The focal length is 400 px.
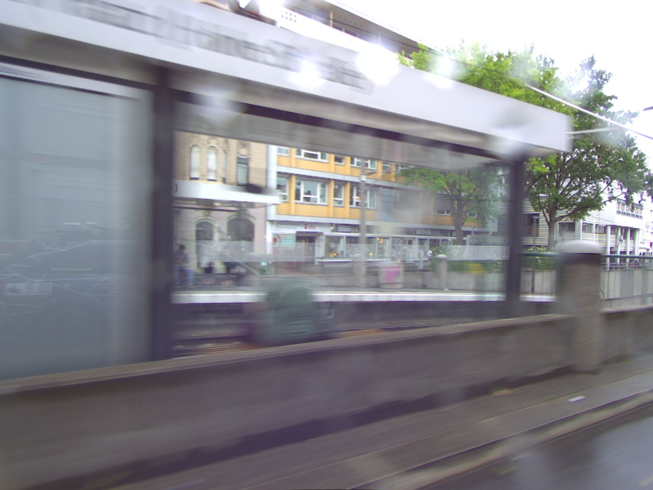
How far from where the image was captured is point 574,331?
14.6 feet

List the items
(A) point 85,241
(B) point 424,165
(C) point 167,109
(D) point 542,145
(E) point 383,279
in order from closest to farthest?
(A) point 85,241 → (C) point 167,109 → (D) point 542,145 → (B) point 424,165 → (E) point 383,279

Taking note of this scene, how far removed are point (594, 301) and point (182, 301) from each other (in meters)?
4.29

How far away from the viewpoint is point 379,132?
3.57 meters

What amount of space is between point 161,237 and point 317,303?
140 cm

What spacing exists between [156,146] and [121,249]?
27.0 inches

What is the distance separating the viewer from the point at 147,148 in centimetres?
267

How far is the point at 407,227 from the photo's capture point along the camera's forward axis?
375cm

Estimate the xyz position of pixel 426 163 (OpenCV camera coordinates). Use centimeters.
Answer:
(146, -113, 581)

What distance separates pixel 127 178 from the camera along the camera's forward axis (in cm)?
260

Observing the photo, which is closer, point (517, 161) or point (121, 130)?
point (121, 130)

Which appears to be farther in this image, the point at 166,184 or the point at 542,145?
the point at 542,145

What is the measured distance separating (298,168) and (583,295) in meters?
26.8

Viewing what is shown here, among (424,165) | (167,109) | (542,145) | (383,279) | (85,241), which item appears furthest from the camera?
(383,279)

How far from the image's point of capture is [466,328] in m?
13.4

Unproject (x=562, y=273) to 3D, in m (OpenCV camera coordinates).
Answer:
(2.71, 0.32, 4.55)

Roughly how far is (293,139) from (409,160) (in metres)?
1.75

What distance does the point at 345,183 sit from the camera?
33.1 metres

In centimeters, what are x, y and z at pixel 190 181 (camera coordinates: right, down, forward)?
(-94, -42, 280)

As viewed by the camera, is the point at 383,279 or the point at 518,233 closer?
the point at 518,233

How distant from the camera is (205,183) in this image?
2910 millimetres

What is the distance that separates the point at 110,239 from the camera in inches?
101

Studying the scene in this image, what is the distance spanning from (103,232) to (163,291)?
1.68 ft
